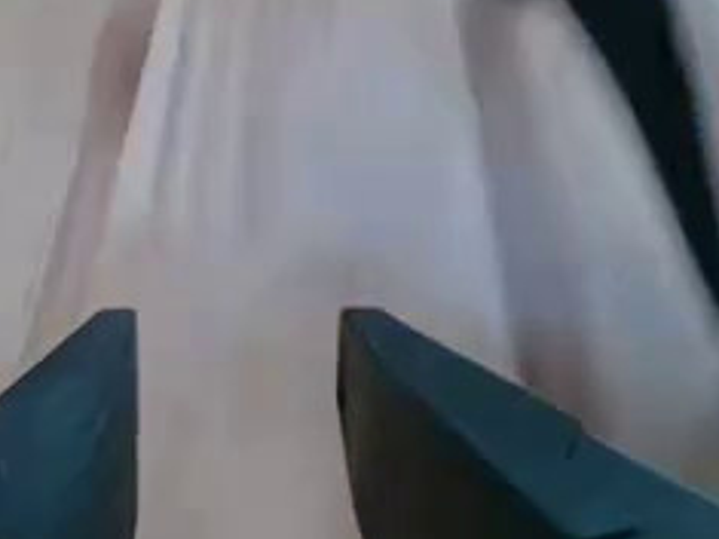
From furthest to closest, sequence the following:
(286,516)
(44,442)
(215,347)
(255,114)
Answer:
1. (255,114)
2. (215,347)
3. (286,516)
4. (44,442)

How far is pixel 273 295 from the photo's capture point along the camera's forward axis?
0.21 m

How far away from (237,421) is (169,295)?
0.03 m

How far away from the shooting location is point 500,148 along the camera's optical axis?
0.842ft

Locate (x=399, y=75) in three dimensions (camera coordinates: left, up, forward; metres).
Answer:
(-0.010, 0.053, 0.275)

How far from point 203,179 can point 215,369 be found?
0.06 m

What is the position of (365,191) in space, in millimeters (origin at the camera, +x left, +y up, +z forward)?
(-1, 19, 240)

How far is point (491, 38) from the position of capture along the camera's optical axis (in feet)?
0.96

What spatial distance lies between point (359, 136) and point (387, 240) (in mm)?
37

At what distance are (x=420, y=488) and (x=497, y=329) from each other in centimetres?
13.1

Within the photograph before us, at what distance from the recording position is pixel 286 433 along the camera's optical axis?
0.620ft

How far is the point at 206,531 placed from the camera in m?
0.17

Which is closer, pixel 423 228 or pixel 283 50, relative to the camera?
pixel 423 228

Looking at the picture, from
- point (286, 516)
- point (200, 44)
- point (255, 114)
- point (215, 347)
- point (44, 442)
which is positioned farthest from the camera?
point (200, 44)

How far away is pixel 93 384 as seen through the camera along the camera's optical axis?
0.267 ft

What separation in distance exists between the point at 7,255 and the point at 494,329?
0.10 m

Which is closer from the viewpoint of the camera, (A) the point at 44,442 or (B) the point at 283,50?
(A) the point at 44,442

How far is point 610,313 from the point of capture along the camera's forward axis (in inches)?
8.68

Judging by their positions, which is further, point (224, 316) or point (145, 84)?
point (145, 84)

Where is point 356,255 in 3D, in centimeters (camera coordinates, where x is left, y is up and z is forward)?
(0.1, 0.3, 22.5)

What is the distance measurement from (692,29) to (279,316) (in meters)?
0.17

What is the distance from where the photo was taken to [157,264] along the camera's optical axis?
21.6cm

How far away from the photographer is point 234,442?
186 millimetres
